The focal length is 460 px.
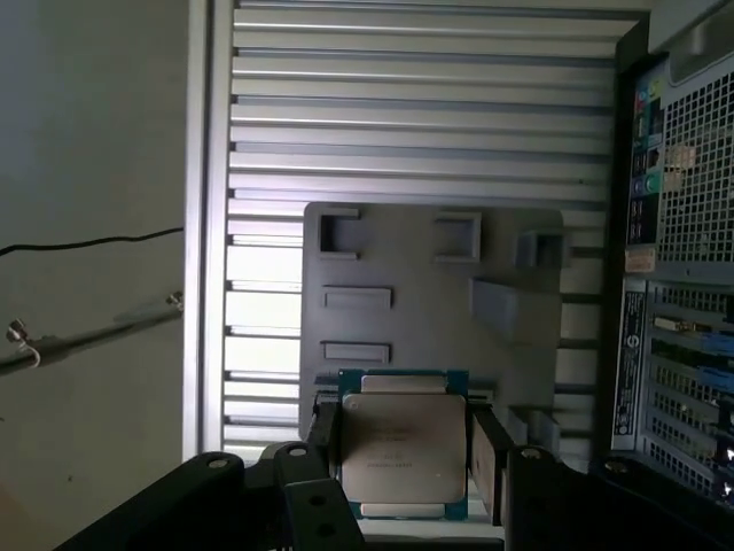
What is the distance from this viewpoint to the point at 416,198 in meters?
0.386

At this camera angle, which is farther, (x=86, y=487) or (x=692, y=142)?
(x=86, y=487)

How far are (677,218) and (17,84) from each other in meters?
1.566

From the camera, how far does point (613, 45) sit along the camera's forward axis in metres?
0.372

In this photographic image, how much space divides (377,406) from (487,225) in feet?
0.852

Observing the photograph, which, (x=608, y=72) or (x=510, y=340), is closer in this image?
(x=510, y=340)

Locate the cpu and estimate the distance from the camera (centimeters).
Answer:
[404, 449], 15.5 centimeters

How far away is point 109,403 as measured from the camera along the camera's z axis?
4.143 ft

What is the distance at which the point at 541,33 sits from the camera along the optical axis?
0.374 meters

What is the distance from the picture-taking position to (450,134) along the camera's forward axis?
0.382m

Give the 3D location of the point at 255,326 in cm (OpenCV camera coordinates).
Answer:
(-9.8, 4.0, 39.5)

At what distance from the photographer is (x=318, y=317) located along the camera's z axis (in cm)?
38.3

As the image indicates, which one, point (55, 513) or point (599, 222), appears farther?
point (55, 513)

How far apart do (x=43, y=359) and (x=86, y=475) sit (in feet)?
3.364

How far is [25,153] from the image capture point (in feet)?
4.051

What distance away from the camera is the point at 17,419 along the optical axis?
127.5 centimetres

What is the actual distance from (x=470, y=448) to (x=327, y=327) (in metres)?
0.240

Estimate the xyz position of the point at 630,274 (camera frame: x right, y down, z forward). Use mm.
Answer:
(208, -5, 358)
